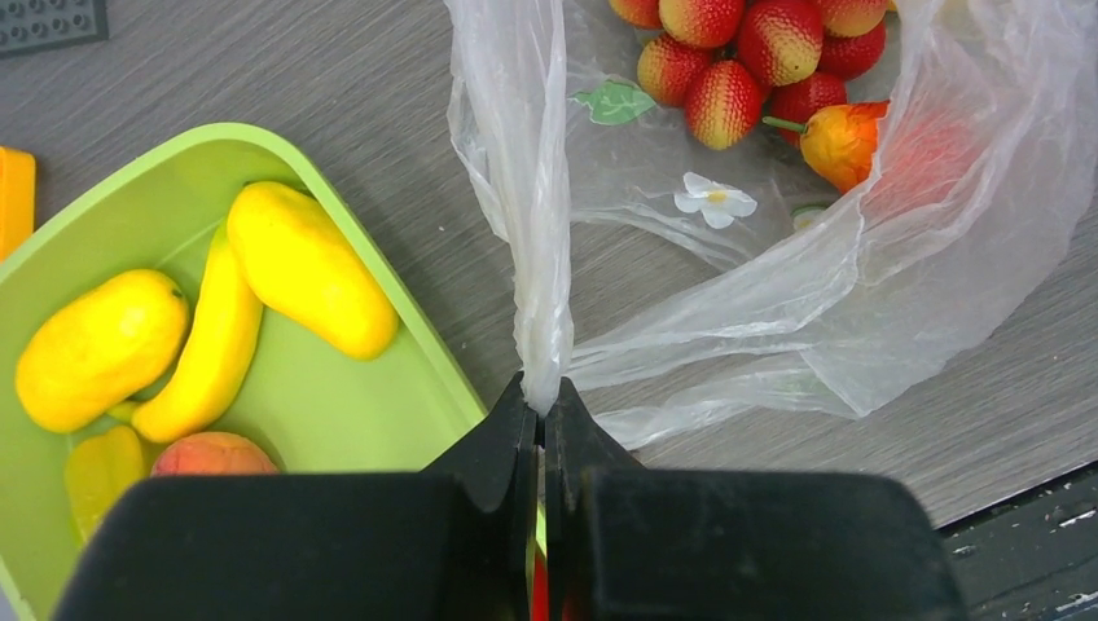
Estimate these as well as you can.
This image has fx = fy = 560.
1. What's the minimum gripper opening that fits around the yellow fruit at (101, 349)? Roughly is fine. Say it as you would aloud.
Six centimetres
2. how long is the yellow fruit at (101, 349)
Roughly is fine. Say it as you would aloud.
Eleven centimetres
